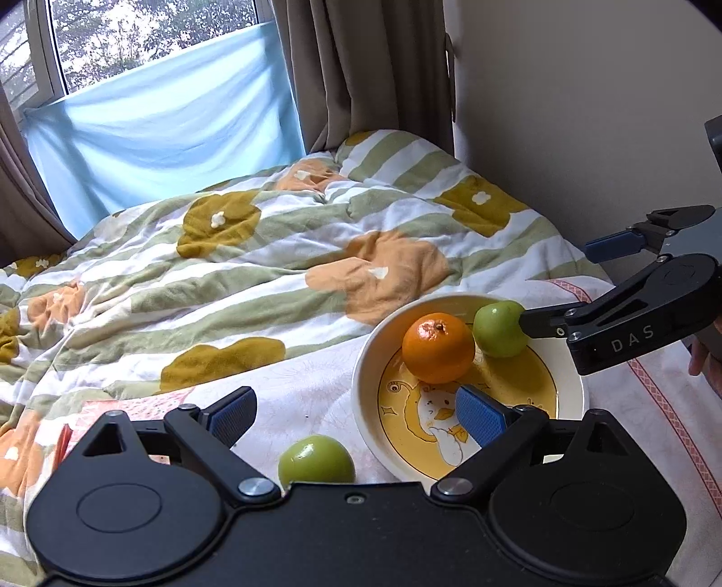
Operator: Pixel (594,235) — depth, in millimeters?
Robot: Close to 768 millimeters.
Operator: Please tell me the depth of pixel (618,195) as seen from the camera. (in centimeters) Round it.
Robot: The depth is 63 centimeters.
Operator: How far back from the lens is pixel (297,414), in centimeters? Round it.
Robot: 29 centimeters.
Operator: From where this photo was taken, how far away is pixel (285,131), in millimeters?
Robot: 1246 millimeters, roughly.
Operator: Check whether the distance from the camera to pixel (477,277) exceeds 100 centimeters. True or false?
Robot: False.
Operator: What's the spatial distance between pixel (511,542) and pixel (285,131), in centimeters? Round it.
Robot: I'd say 148 centimeters.
